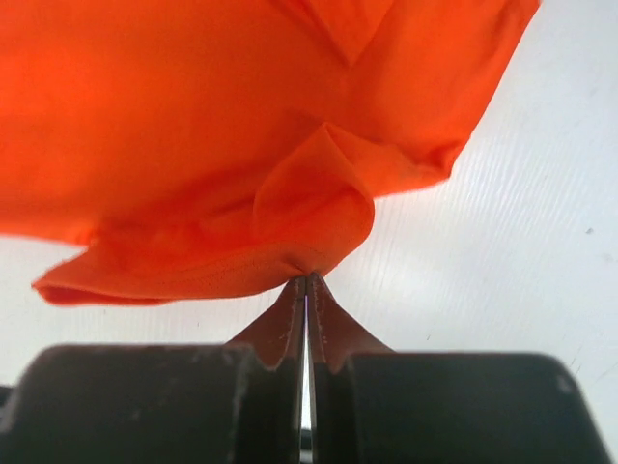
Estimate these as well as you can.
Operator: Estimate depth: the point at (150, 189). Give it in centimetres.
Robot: 21.4 centimetres.
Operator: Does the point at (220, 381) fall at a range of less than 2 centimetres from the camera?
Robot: No.
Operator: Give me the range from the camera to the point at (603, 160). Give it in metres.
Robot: 0.219 metres.
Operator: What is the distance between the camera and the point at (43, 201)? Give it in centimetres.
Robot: 21.2 centimetres.
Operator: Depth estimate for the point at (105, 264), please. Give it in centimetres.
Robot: 20.3 centimetres.
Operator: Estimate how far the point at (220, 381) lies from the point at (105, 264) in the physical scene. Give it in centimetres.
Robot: 20.0 centimetres.
